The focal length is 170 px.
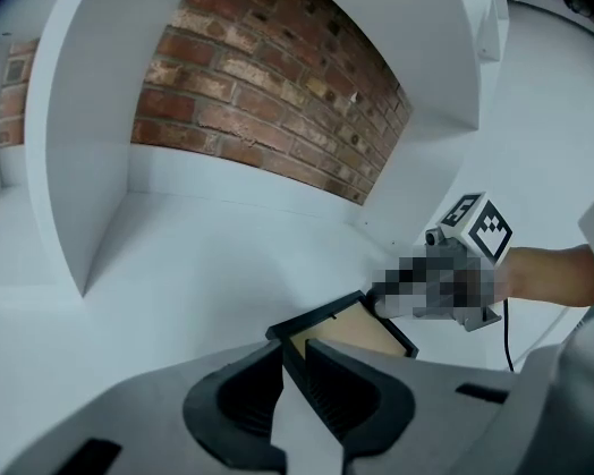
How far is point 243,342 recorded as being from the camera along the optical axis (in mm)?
121

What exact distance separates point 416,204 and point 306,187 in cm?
37.4

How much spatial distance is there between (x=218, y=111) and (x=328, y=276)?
39.5 centimetres

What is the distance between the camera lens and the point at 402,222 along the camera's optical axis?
53.6cm

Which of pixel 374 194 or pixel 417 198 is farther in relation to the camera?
pixel 374 194

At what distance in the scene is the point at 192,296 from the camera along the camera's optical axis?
135 millimetres

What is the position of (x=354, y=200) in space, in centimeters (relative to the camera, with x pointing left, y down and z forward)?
(-25.8, -17.3, 75.4)

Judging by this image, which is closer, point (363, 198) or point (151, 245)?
point (151, 245)

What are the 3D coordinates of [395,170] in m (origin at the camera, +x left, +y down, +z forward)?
(-0.350, -0.247, 0.556)

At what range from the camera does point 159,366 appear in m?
0.076

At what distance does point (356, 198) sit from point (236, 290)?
2.365 ft

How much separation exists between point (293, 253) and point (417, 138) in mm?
605

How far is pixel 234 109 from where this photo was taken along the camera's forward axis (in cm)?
31.9

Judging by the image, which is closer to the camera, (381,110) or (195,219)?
(195,219)

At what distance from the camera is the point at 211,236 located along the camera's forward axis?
223mm

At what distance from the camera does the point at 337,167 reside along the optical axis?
584 millimetres

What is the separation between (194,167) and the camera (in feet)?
0.899
